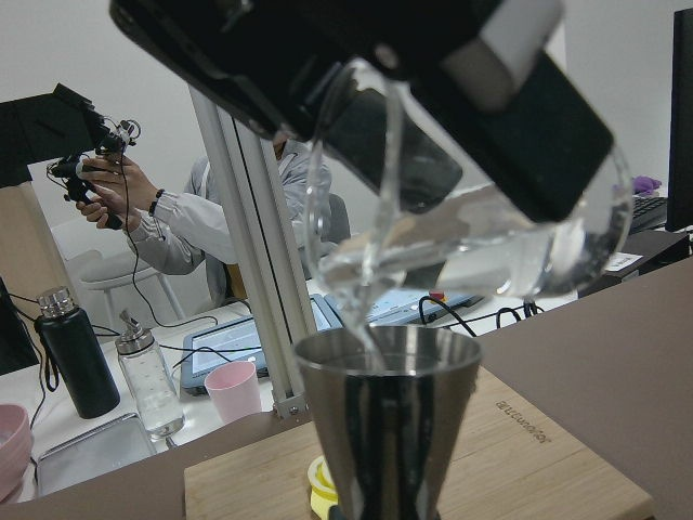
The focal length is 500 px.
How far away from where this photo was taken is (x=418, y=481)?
0.219m

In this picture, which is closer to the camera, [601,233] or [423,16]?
[423,16]

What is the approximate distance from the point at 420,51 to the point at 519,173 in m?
0.033

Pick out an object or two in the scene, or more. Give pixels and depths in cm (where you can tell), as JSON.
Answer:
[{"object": "handheld controller", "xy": [80, 189], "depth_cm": 102.9}, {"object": "person", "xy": [206, 233]}]

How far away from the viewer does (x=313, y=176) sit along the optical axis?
23.5 centimetres

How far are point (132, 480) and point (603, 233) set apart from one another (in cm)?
53.2

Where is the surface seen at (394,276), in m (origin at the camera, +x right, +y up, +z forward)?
(0.014, -0.004, 0.144)

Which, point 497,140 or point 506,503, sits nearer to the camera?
point 497,140

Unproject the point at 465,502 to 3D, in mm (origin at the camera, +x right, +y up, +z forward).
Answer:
(91, -185, 389)

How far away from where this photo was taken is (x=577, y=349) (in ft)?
1.909

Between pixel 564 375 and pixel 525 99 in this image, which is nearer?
pixel 525 99

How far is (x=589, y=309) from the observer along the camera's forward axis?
0.662 m

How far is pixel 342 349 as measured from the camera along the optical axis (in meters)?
0.247

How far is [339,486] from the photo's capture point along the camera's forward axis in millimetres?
232

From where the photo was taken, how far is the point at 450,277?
13.7 cm

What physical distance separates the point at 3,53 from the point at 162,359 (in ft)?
6.243

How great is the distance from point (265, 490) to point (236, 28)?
41.2 cm

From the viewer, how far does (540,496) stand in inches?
14.96
